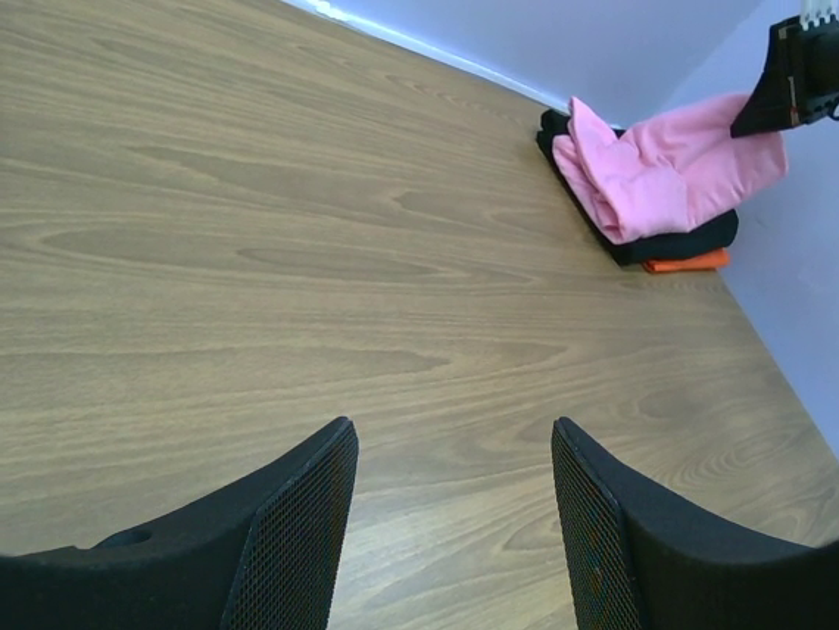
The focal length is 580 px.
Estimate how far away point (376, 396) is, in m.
0.350
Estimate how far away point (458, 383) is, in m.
0.398
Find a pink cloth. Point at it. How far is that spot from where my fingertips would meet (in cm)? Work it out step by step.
Where the fingertips would meet: at (452, 424), depth ≈ 14.9 cm
Pink cloth: at (674, 172), depth ≈ 67.8 cm
Forward = object depth - fingertip depth = 67.8 - 14.9 = 52.9 cm
Right of the fingertips ≈ 24.2 cm
Down from the fingertips ≈ -23.9 cm
Straight-line distance = √(forward² + right² + down²) = √(52.9² + 24.2² + (-23.9)²) = 62.9 cm
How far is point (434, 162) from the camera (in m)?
0.533
